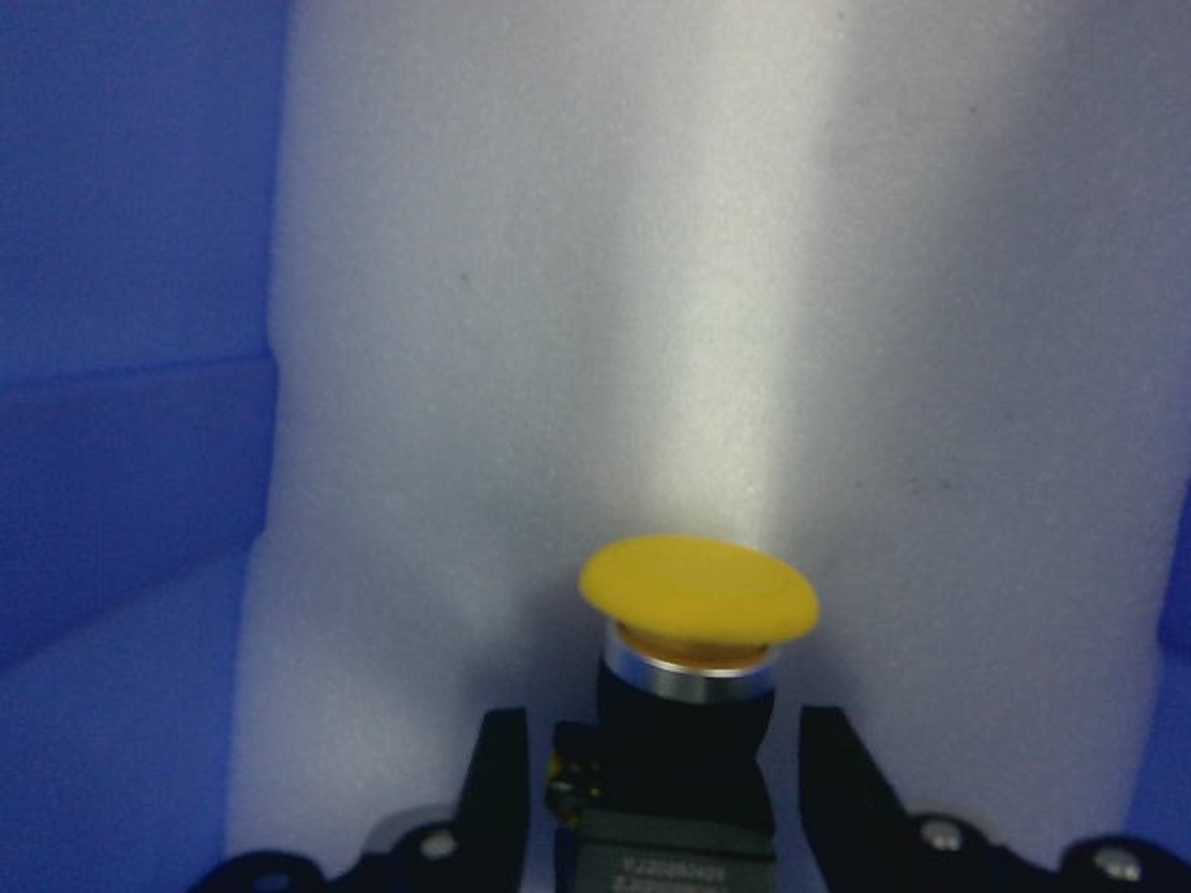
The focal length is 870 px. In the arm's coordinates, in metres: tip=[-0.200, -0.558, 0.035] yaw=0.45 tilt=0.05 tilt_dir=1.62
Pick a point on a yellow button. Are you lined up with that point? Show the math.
Yellow button: at (672, 586)
Where the gripper would land: (662, 758)
Gap right in the picture ≈ 0.001 m
Gap up in the picture ≈ 0.035 m
Picture right, in the arm's axes = (cos(yaw), sin(yaw)) = (cos(0.45), sin(0.45)) = (0.900, 0.435)
Picture up, in the arm's axes = (-sin(yaw), cos(yaw)) = (-0.435, 0.900)
Move = gap right × picture right + gap up × picture up = 0.001 × (0.900, 0.435) + 0.035 × (-0.435, 0.900) = (-0.014, 0.032) m
Target = tip + move = (-0.200, -0.558) + (-0.014, 0.032) = (-0.214, -0.526) m
Distance to move = √((-0.014)² + 0.032²) = 0.035 m
Lined up (within 0.02 m)? 0.035 ≥ 0.02, so no
